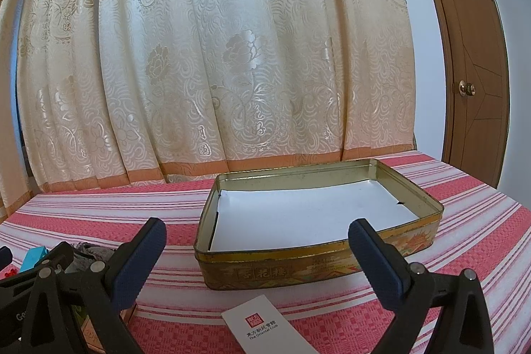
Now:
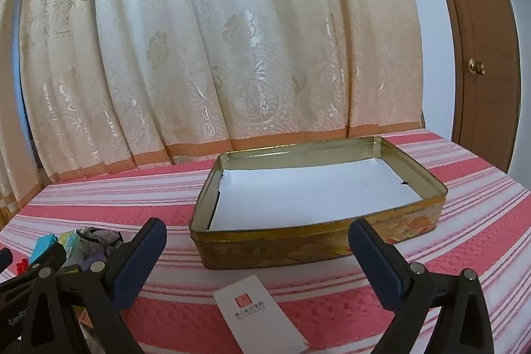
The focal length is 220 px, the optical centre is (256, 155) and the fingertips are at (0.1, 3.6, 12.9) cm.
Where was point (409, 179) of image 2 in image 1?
[405, 199]
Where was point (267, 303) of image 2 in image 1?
[279, 321]
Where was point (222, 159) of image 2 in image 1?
[221, 179]
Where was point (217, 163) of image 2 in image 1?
[216, 183]
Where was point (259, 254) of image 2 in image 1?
[265, 275]
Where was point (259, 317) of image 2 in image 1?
[272, 336]
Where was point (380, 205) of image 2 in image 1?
[378, 224]
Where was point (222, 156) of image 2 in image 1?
[221, 176]
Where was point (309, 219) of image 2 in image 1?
[310, 240]
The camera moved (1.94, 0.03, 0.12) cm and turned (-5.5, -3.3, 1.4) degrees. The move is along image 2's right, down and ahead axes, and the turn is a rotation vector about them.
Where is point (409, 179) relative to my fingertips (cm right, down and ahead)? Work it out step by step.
Same point in image 1: (405, 199)
Lens distortion: too large to triangulate
Depth by eye ≈ 26.7 cm
Right of the camera ≈ 22.6 cm
Down from the camera ≈ 3.5 cm
Offset = (right, down, depth) − fingertips = (22.6, 3.5, 26.7) − (0.1, 3.6, 12.9) = (22.5, -0.1, 13.8) cm
Between the fingers? no
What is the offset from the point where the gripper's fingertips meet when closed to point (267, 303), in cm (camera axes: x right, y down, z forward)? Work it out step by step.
Same point in image 1: (279, 321)
Lens distortion: too large to triangulate
Depth by eye ≈ 14.0 cm
Right of the camera ≈ 0.8 cm
Down from the camera ≈ 11.2 cm
Offset = (right, down, depth) − fingertips = (0.8, 11.2, 14.0) − (0.1, 3.6, 12.9) = (0.7, 7.6, 1.1) cm
Between the fingers? no
